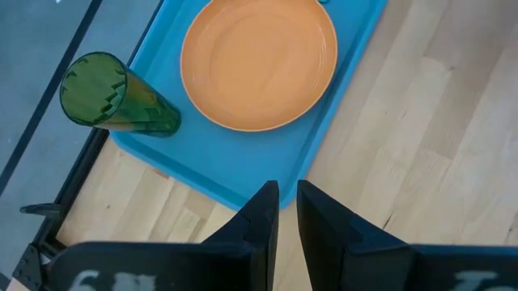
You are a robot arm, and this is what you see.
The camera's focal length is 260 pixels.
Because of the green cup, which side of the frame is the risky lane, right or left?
left
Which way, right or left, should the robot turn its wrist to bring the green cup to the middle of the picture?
left
